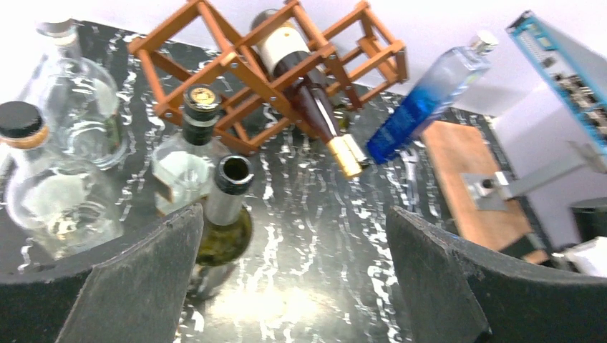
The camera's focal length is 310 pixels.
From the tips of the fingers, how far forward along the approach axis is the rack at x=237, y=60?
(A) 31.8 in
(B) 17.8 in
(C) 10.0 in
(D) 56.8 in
C
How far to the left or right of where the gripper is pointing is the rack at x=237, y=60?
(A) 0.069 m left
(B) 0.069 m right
A
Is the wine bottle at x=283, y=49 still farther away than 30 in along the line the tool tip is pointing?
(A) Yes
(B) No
B
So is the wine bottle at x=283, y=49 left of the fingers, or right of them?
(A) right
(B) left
B
